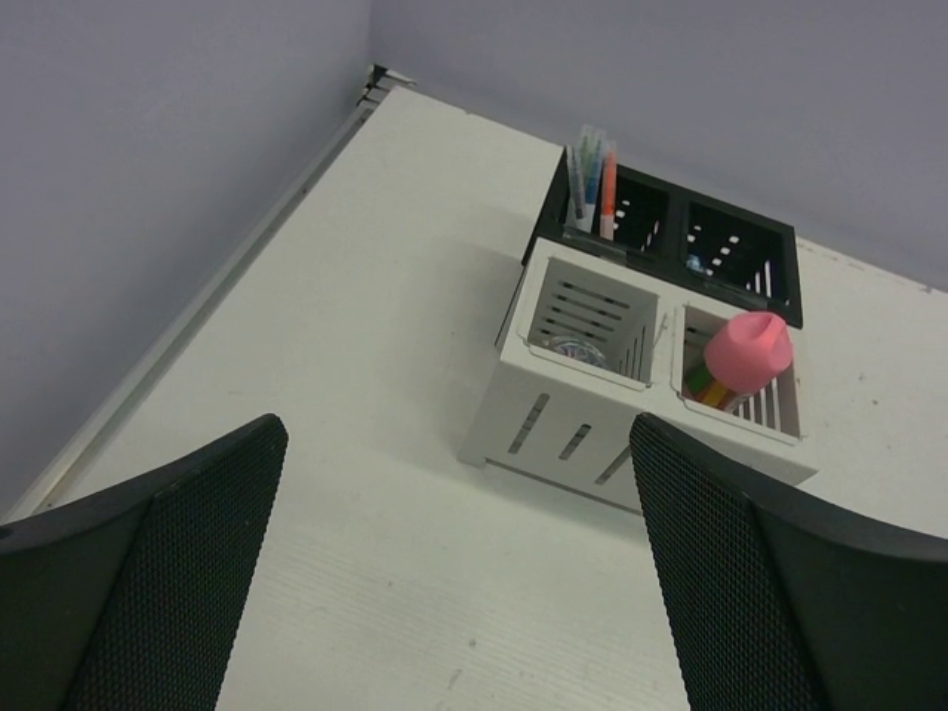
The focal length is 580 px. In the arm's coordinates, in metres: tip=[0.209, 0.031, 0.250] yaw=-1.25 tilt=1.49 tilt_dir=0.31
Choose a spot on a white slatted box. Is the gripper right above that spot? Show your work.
White slatted box: pixel (554, 418)
Going straight down, the gripper lands at: (390, 645)
Offset right in the image ≈ 0.080 m
Offset up in the image ≈ 0.107 m
Image right, in the arm's axes = (cos(yaw), sin(yaw)) = (cos(-1.25), sin(-1.25)) = (0.315, -0.949)
Image up, in the arm's axes = (-sin(yaw), cos(yaw)) = (0.949, 0.315)
Move = offset right * image right + offset up * image up = 0.080 * (0.315, -0.949) + 0.107 * (0.949, 0.315) = (0.127, -0.042) m
Target = tip + move = (0.209, 0.031) + (0.127, -0.042) = (0.336, -0.011) m
Length of the move = sqrt(0.127^2 + (-0.042)^2) = 0.134 m
Lined up (within 0.02 m)? 0.134 >= 0.02, so no
